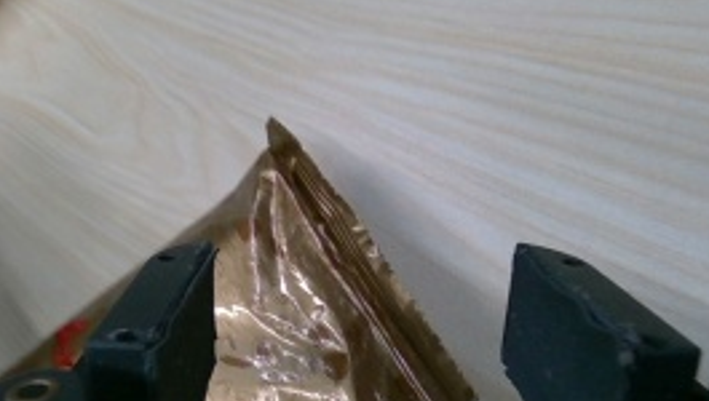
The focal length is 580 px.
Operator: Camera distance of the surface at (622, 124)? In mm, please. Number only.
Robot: 160
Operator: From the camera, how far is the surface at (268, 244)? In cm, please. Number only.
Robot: 13.9
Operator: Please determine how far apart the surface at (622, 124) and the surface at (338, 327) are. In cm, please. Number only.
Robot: 9.3
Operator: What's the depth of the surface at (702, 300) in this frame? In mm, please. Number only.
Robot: 133
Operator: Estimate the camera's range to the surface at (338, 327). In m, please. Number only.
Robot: 0.127
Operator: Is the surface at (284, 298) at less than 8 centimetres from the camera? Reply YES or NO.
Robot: NO
